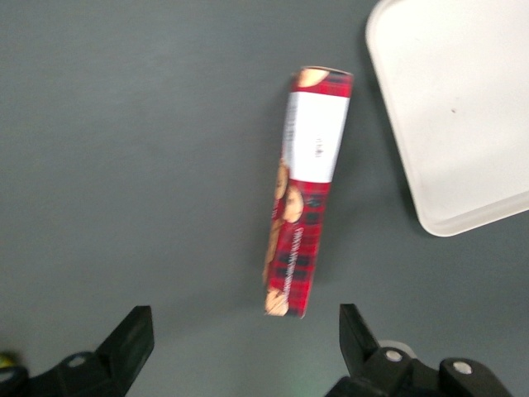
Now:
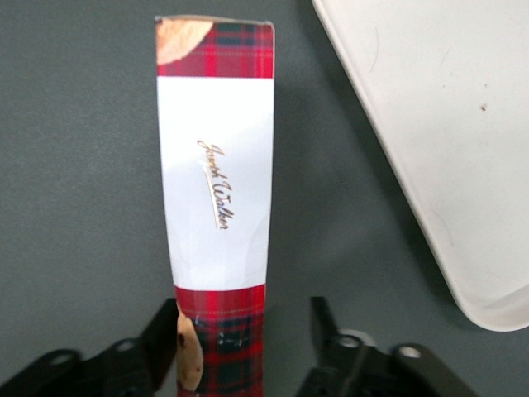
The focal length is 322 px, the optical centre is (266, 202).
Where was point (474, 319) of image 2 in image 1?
[427, 229]
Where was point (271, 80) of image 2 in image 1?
[348, 98]
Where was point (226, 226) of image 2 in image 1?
[318, 156]
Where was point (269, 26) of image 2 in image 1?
[349, 72]
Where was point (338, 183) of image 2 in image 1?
[364, 143]
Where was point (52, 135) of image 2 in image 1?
[215, 98]
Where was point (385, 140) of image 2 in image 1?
[394, 123]
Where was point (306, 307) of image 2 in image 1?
[335, 211]
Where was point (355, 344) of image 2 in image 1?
on the gripper
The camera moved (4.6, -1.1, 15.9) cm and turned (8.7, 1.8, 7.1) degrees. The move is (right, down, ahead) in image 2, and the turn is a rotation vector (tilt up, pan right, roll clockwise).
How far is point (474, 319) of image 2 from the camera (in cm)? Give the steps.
Match in image 1: (427, 229)
Lens distortion: small
Corrected for the turn = (427, 229) rotated by (-8.7, -1.8, -7.1) degrees = (423, 258)
Disparity in y = 258 - 319 = -61 px
Pixels from centre = 258 - 202 = 56 px
Depth = (focal length * move down - pixels from centre * move ahead) / disparity = (322 * (-1.1) - 56 * 15.9) / (-61) = (-354.2 - 890.4) / (-61) = -1244.6 / (-61) = 20.4 cm
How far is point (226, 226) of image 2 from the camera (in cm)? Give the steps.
Match in image 1: (318, 156)
Lens distortion: small
Corrected for the turn = (318, 156) rotated by (-8.7, -1.8, -7.1) degrees = (304, 200)
Disparity in x = 304 - 226 = 78 px
Pixels from centre = 304 - 266 = 38 px
Depth = (focal length * move right - pixels from centre * move ahead) / disparity = (322 * 4.6 - 38 * 15.9) / 78 = (1481.2 - 604.2) / 78 = 877 / 78 = 11.2 cm
